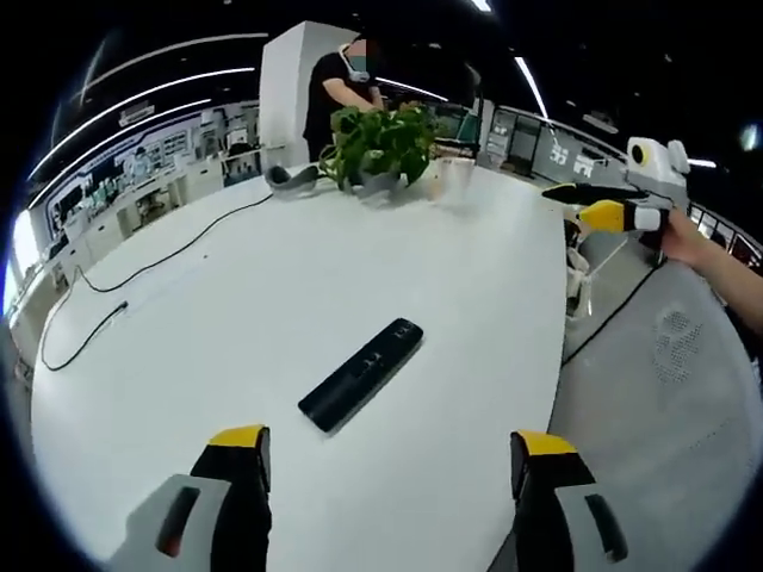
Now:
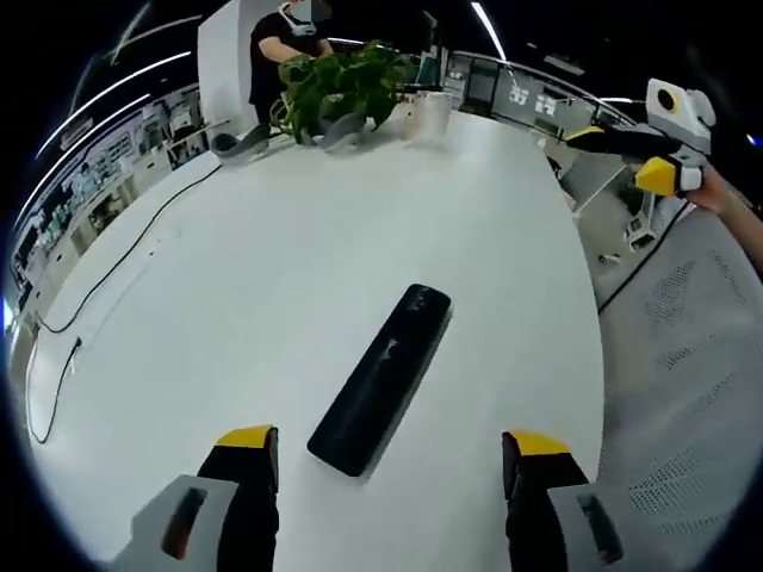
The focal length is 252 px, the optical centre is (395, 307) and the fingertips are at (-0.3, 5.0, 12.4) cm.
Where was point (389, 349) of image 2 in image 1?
[373, 359]
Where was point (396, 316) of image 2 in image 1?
[381, 337]
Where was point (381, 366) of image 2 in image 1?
[362, 367]
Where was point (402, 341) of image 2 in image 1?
[383, 355]
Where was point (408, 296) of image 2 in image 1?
[393, 325]
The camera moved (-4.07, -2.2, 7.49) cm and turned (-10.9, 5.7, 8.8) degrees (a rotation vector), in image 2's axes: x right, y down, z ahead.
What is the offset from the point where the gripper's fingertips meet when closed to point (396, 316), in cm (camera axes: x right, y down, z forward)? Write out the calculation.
Same point in image 1: (381, 337)
Lens distortion: small
Without the rotation = (381, 337) rotated by (10.9, -5.7, -8.8) degrees = (357, 293)
Disparity in x = 357 − 396 = -39 px
Pixels from centre = 357 − 395 = -38 px
Depth = (focal length × move right − pixels from centre × move ahead) / disparity = (252 × (-4.07) − (-38) × 7.49) / (-39) = (-1025.64 − (-284.62)) / (-39) = -741.02 / (-39) = 19.0 cm
Right of the camera = (x − centre x) × depth / focal length = (396 − 395) × 19.0 / 252 = 0.1 cm
Down from the camera = (y − centre y) × depth / focal length = (316 − 307) × 19.0 / 252 = 0.7 cm
From the fingertips = (right, down, depth) − fingertips = (0.1, 0.7, 19.0) − (-0.3, 5.0, 12.4) = (0.4, -4.3, 6.6) cm
If I closed now, would that point be between the fingertips? no
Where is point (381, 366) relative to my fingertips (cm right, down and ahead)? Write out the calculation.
Same point in image 1: (362, 367)
Lens distortion: small
Without the rotation = (362, 367) rotated by (10.9, -5.7, -8.8) degrees = (343, 325)
Disparity in y = 325 − 366 = -41 px
Pixels from centre = 325 − 307 = 18 px
Depth = (focal length × move down − pixels from centre × move ahead) / disparity = (252 × (-2.2) − 18 × 7.49) / (-41) = (-554.4 − 134.82) / (-41) = -689.22 / (-41) = 16.8 cm
Right of the camera = (x − centre x) × depth / focal length = (381 − 395) × 16.8 / 252 = -0.9 cm
Down from the camera = (y − centre y) × depth / focal length = (366 − 307) × 16.8 / 252 = 3.9 cm
From the fingertips = (right, down, depth) − fingertips = (-0.9, 3.9, 16.8) − (-0.3, 5.0, 12.4) = (-0.6, -1.1, 4.4) cm
If I closed now, would that point be between the fingertips? no
